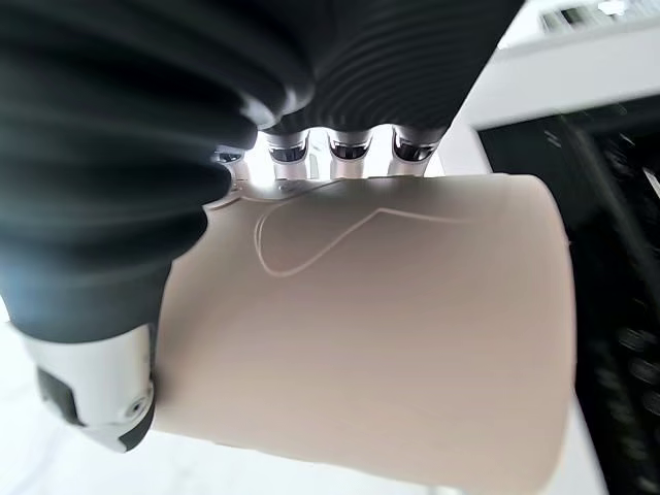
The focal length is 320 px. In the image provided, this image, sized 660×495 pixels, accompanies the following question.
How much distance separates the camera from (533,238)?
0.281 feet

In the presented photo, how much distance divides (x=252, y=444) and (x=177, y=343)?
4.1cm

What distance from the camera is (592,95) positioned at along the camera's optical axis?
0.369 m

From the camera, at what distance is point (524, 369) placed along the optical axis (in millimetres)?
82

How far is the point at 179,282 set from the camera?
0.102m

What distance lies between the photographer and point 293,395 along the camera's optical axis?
0.093 m

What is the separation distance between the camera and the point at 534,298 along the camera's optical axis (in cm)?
8.4

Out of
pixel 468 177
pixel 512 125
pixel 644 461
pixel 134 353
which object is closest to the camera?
pixel 134 353

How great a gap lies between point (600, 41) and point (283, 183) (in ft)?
1.723

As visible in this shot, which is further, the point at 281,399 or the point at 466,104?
the point at 466,104

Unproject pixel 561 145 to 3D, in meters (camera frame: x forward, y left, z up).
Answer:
(0.354, -0.268, 0.131)

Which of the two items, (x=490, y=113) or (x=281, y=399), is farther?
(x=490, y=113)

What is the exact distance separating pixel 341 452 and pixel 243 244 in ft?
0.225

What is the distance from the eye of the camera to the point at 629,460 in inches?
9.87

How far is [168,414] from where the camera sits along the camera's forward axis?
0.102 meters

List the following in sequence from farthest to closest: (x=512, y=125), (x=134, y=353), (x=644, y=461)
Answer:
(x=512, y=125) > (x=644, y=461) > (x=134, y=353)

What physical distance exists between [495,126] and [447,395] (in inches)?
15.11

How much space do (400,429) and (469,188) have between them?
0.234 ft

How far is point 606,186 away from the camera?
0.332 metres

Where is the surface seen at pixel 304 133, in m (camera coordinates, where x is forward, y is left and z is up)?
(0.117, 0.004, 0.048)

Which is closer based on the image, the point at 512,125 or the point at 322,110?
the point at 322,110

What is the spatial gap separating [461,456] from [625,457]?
0.918ft

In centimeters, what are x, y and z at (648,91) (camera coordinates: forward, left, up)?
(36.1, -37.8, 20.0)
